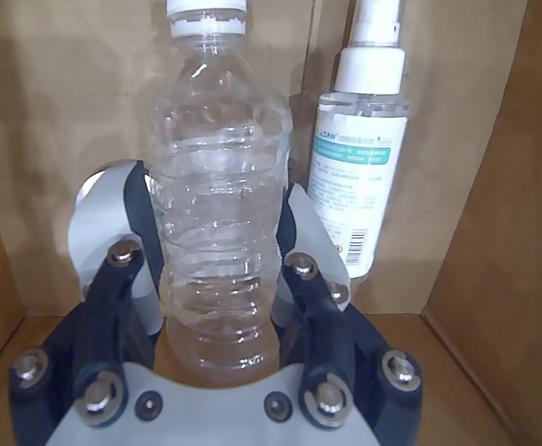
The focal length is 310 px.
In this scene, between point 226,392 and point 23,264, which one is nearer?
point 226,392

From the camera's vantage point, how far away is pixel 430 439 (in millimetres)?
171

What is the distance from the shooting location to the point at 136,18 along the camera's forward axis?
5.02 inches

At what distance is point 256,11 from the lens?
139 mm

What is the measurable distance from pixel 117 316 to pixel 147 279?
0.71 inches

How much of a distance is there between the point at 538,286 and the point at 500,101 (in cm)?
10.2

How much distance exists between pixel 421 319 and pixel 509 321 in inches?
2.63

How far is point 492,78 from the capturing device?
0.177 meters

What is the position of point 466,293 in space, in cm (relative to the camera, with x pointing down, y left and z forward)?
(4.4, -12.2, 21.4)

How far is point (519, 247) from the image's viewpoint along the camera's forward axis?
181mm

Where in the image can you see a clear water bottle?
(217, 122)

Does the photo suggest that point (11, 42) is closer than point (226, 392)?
No

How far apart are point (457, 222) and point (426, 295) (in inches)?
2.36

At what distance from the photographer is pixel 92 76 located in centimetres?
13.6

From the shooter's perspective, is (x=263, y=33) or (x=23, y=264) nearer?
(x=263, y=33)

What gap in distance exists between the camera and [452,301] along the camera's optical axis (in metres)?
0.225

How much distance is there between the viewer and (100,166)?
0.527 ft

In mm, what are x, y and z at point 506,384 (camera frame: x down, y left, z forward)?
(87, -127, 185)
